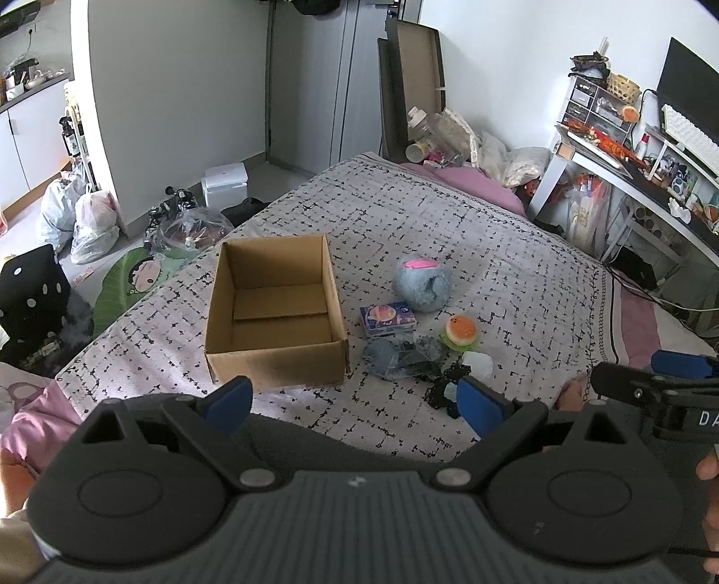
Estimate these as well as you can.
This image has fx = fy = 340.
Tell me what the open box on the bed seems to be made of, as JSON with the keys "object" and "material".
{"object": "open box", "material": "cardboard"}

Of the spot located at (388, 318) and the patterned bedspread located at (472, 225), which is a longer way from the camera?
the patterned bedspread

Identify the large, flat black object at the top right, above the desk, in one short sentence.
It looks like a monitor or TV screen.

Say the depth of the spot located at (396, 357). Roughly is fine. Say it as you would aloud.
forty-one centimetres

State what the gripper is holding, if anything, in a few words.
nothing, it's empty

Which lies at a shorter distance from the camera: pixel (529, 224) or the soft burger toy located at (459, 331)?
the soft burger toy located at (459, 331)

